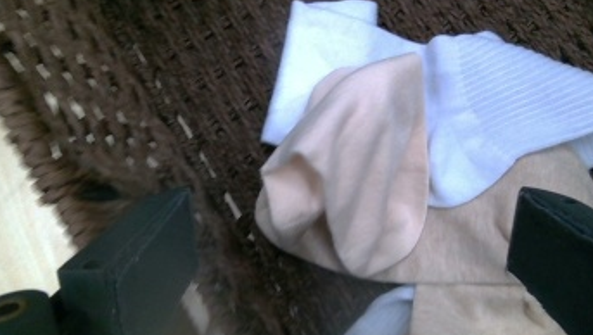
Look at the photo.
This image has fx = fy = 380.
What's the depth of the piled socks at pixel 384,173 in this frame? Roughly 15.4 centimeters.
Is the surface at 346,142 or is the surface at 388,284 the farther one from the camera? The surface at 388,284.
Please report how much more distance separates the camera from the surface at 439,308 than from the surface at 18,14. Roughly 3.5 centimeters.
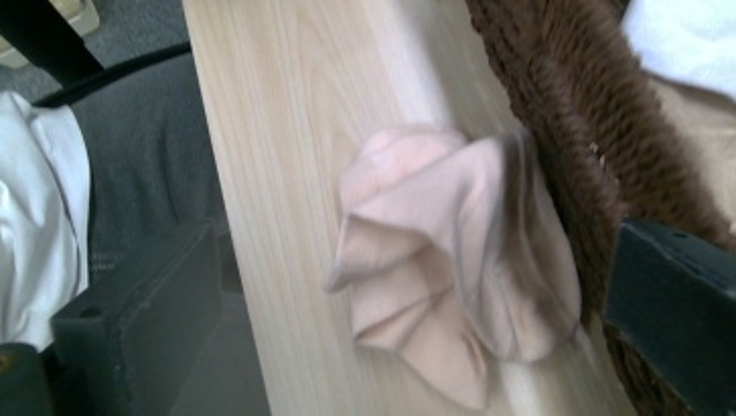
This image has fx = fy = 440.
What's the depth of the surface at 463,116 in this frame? Roughly 23.1 centimeters.
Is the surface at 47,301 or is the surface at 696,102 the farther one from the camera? The surface at 47,301.
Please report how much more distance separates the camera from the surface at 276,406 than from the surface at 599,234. Roughly 4.6 centimeters.
